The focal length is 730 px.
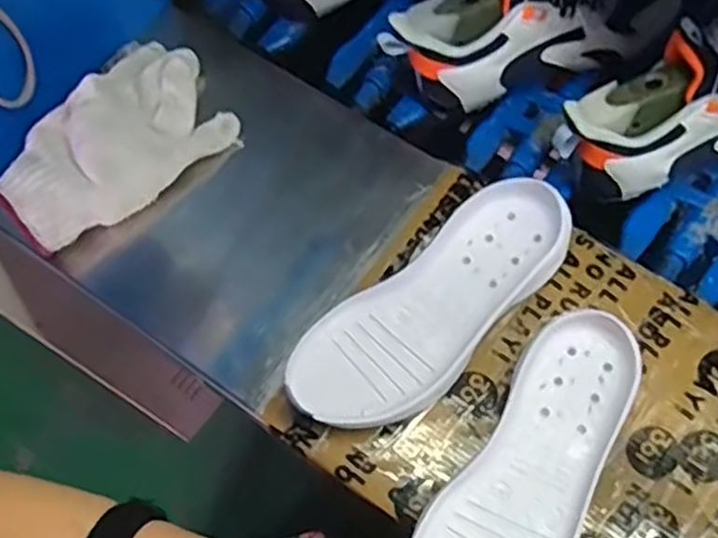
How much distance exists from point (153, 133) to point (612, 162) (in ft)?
1.112

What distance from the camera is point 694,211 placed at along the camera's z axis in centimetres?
57.0

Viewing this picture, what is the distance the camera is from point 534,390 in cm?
46.0

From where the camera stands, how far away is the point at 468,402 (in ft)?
1.587

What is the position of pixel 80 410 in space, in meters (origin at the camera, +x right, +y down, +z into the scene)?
(-0.544, 0.286, 1.410)

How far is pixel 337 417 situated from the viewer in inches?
18.31

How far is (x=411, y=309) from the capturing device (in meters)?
0.505

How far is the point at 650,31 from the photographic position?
1.976ft

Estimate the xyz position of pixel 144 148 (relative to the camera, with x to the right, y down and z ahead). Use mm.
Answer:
(-159, -83, 570)

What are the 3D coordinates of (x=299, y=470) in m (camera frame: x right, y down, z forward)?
(-0.097, 0.336, 1.153)

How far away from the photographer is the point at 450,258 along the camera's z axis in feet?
1.673

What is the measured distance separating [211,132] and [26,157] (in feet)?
0.440

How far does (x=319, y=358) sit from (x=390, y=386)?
5.1cm

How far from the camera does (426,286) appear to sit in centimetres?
50.8

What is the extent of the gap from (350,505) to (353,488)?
725 mm

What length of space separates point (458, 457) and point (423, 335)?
3.45 inches

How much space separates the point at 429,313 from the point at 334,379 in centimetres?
8.1

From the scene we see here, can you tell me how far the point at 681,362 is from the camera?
1.575 ft
